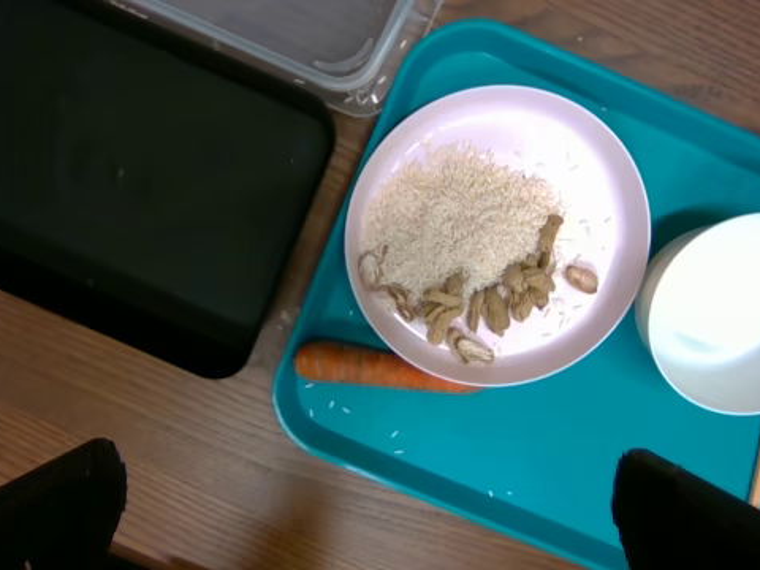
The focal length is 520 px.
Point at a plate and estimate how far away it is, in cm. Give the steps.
Position in the image: (543, 135)
Edge pixels: (345, 235), (649, 235)
Size in the image = 649 - 345 = 304 px
Real size ≈ 18.8 cm
Depth = focal length * real size / size in the image = 520 * 18.8 / 304 = 32.2 cm
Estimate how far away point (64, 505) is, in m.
0.077
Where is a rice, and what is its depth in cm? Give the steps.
Position in the image: (458, 211)
Edge pixels: (384, 277), (514, 171)
Size in the image = sqrt((514 - 384)^2 + (277 - 171)^2) = 168 px
Real size ≈ 10.6 cm
Depth = focal length * real size / size in the image = 520 * 10.6 / 168 = 32.8 cm
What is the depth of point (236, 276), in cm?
35.1
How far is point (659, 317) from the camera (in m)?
0.334
